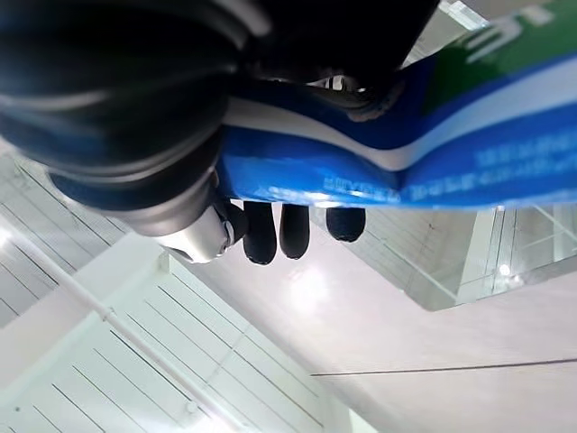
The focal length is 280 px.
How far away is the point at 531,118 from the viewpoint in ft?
0.165

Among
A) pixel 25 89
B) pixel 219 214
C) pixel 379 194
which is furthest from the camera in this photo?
pixel 219 214

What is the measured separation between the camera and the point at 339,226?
0.136 metres

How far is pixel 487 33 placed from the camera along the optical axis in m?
0.058

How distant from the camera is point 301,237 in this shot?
0.158m

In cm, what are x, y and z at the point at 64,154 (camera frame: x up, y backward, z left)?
(1.4, -5.3, 3.9)

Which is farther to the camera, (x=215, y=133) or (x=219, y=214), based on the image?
(x=219, y=214)

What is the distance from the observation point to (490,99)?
54 millimetres

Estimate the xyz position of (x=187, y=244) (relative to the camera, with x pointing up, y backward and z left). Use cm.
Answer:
(-0.5, -8.8, 2.7)

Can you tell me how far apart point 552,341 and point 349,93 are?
0.590 meters

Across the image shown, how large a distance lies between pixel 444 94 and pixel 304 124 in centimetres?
3.0

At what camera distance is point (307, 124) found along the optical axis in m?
0.068

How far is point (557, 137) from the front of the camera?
49 mm

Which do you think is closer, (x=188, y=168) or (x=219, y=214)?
(x=188, y=168)

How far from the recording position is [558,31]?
48 mm

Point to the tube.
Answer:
(432, 153)

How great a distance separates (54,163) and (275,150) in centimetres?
4.5
